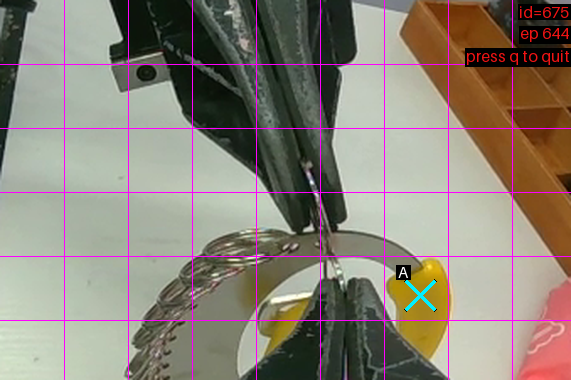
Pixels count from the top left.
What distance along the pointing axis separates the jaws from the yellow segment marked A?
16 millimetres in the pointing direction.
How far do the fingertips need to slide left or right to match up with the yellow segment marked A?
It's 20 millimetres to the right.
